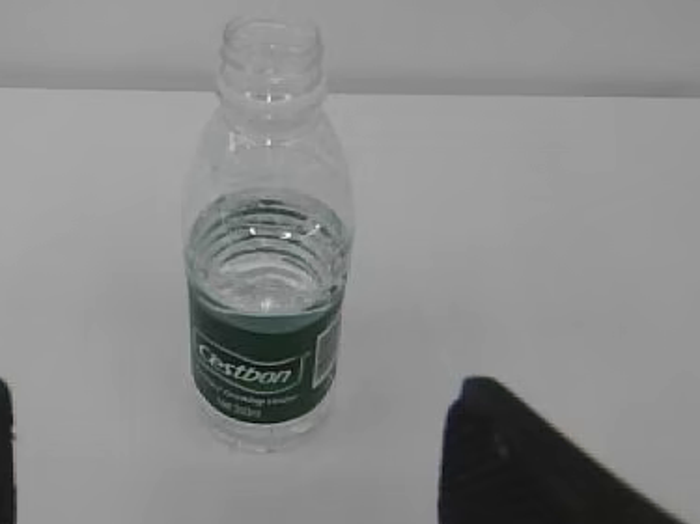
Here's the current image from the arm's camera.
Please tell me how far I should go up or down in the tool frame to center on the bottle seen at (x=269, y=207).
1.8 inches down

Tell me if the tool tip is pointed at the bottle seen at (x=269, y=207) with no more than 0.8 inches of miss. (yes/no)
No

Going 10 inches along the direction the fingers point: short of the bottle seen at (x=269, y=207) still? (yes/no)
No

